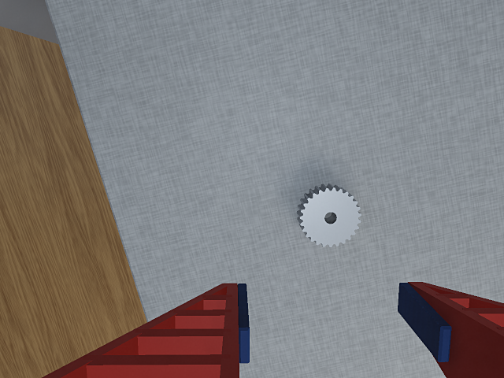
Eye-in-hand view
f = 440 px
To face point (327, 78) head-on, the hand should translate 5 centimeters right and 7 centimeters up.
The axial distance from the jaws to point (327, 78) is 26 centimeters.
To line up on point (154, 64), the camera view shows the gripper should go up.
The left/right gap between the gripper fingers and the gear near (331, 224) measures 6 centimeters right.
